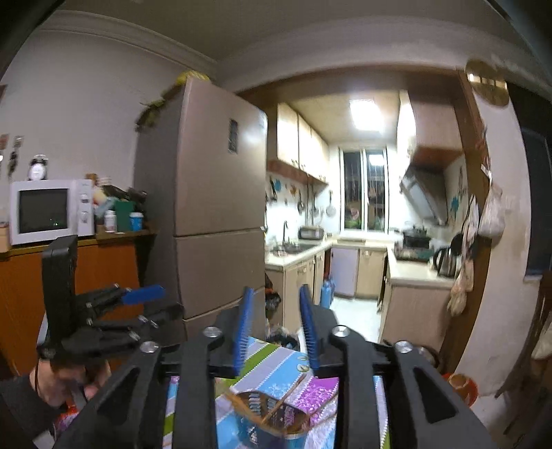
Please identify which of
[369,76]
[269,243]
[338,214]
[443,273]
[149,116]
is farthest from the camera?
[338,214]

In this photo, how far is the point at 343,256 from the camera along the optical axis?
2773 millimetres

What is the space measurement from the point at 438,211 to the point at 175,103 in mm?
2072

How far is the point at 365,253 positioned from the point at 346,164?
4.827 feet

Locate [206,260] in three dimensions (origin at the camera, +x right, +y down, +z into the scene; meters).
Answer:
(-0.289, 0.104, 0.866)

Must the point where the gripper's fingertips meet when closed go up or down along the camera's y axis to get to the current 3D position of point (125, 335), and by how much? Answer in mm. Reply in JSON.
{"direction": "down", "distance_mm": 49}

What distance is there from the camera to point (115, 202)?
707 mm

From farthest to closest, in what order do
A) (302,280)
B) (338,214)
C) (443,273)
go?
1. (338,214)
2. (302,280)
3. (443,273)

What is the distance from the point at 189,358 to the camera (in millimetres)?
62

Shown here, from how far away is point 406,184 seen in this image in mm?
2084

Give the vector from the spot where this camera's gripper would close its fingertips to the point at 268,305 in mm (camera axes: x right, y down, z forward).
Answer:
(-47, 507, 1477)

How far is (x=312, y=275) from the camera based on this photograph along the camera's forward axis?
218.1cm

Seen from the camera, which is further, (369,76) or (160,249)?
(369,76)

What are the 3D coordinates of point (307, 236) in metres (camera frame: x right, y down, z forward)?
(0.475, 0.012, 3.040)

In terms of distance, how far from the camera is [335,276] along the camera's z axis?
2.852 meters

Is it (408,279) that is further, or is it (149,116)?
(408,279)

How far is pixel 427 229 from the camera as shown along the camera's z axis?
2028 mm

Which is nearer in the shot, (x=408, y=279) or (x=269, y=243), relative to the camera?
(x=408, y=279)

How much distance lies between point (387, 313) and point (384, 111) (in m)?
1.981

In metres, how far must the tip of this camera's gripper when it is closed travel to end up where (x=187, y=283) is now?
0.764

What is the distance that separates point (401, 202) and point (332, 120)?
1.565 meters

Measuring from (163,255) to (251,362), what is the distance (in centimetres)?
57.0

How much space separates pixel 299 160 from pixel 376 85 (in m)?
1.193

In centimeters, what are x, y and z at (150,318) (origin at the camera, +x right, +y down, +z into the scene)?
(-11.8, 7.9, 16.8)

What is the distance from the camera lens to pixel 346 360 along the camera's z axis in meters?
0.062

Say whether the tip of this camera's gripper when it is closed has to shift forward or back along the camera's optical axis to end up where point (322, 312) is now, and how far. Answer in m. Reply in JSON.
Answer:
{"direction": "back", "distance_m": 0.035}

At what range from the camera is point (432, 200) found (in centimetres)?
149.3
